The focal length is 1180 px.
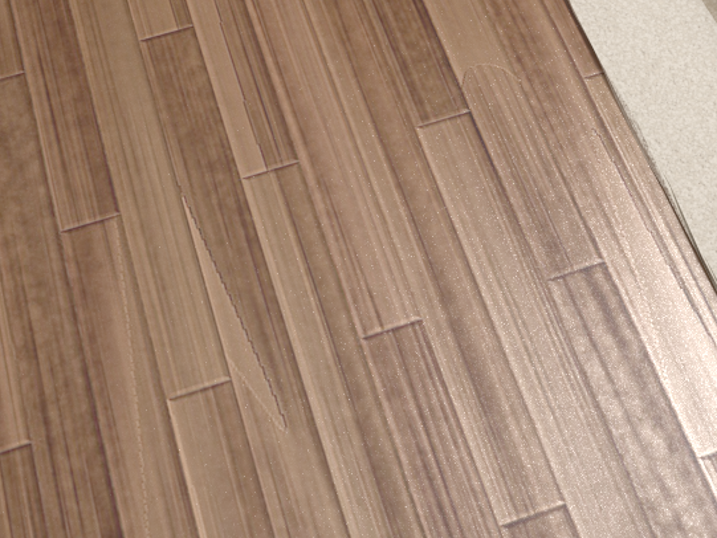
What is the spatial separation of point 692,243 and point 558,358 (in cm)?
25

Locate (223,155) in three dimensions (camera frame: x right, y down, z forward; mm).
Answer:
(-191, -161, 1669)

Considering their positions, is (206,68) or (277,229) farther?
(206,68)

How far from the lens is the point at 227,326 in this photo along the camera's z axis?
155 centimetres

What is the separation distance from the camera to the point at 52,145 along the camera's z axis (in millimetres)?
1696

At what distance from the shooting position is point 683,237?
1.56m

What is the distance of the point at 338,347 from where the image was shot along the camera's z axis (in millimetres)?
1526

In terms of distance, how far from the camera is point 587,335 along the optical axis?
1.51 metres

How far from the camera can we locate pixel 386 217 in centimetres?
161

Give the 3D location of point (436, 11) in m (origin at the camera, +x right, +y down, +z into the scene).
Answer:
(0.12, -0.39, 1.76)

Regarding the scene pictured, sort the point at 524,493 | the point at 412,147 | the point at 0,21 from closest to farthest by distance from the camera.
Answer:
the point at 524,493 < the point at 412,147 < the point at 0,21

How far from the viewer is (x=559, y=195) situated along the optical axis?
1.61 meters

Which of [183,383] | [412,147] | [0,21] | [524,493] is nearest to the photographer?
[524,493]

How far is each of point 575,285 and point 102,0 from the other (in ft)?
2.79

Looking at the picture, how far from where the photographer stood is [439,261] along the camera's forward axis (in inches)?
61.9

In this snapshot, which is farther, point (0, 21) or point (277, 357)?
point (0, 21)

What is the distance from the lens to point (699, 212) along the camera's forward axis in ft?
5.16

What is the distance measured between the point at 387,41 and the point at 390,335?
1.56 ft

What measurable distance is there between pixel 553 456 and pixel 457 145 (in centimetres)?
47

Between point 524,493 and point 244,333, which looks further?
point 244,333

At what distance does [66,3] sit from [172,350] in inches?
24.4

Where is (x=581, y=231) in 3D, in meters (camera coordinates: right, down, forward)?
(0.30, -0.05, 1.58)

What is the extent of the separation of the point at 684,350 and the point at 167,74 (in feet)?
2.75
